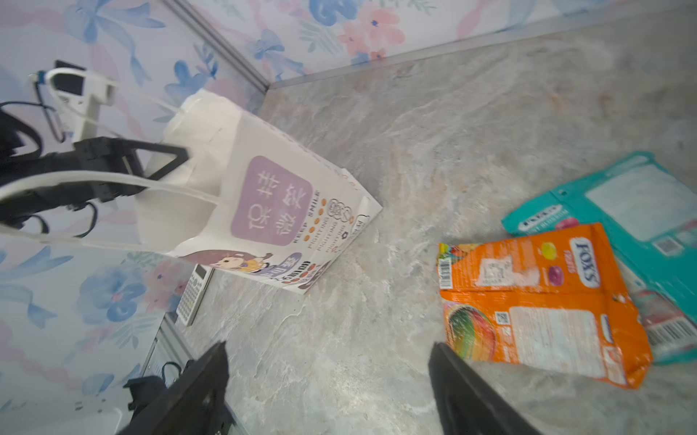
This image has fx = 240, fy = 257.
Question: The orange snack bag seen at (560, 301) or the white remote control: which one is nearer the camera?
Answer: the orange snack bag

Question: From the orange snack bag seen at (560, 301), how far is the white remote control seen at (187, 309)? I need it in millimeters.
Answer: 762mm

